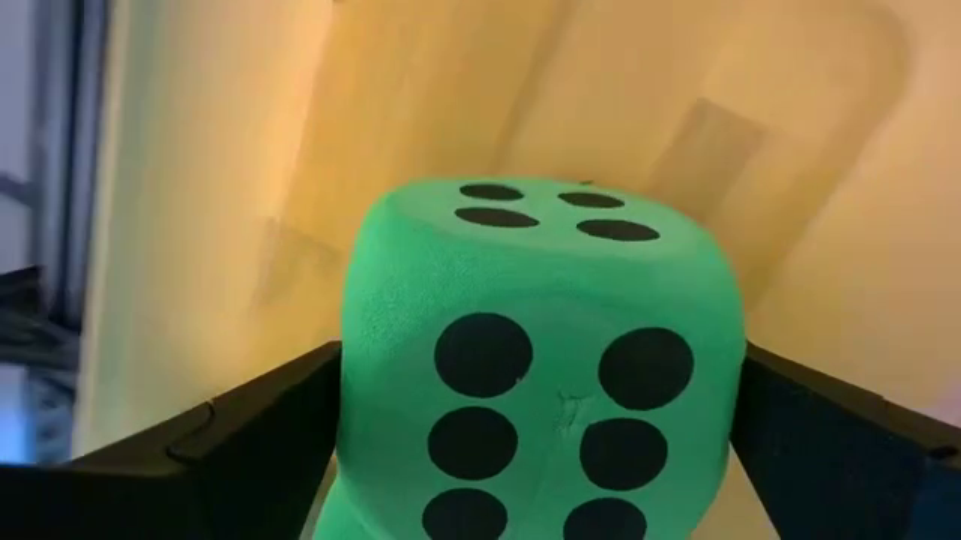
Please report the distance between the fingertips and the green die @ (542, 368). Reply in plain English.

Distance from the claw tips to the green die @ (542, 368) is estimated at 1.2 inches.

